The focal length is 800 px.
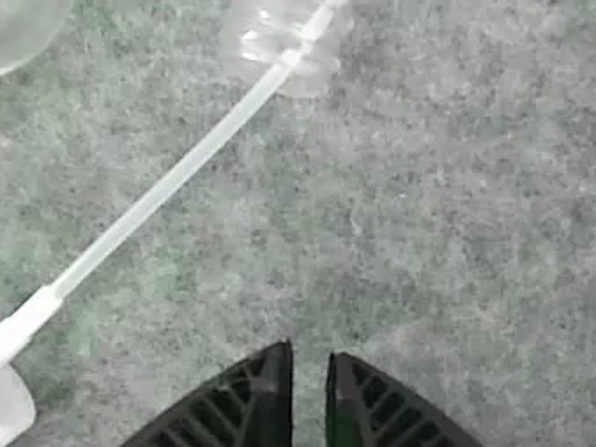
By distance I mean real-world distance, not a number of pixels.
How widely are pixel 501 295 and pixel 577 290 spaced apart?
0.013 meters

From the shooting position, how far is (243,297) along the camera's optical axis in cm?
13.9

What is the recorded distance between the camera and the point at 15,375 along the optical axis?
0.140m

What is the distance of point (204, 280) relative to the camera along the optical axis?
14.0 centimetres

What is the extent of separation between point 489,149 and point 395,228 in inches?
0.86

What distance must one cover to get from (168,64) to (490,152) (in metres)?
0.059

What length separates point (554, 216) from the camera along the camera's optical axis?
13.6 cm

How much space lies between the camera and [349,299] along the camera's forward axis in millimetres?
138

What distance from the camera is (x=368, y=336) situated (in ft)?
0.448

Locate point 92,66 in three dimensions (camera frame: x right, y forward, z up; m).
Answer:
(-0.036, 0.147, 0.028)

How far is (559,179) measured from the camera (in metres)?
0.137

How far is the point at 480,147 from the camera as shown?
0.139m

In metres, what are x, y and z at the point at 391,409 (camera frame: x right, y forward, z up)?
(0.014, 0.115, -0.027)

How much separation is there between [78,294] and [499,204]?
7.5cm

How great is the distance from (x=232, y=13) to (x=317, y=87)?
20 mm

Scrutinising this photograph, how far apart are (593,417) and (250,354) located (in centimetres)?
6.0

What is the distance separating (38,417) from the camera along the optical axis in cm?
14.0

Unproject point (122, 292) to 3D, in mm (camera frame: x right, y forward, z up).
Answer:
(-30, 141, -12)
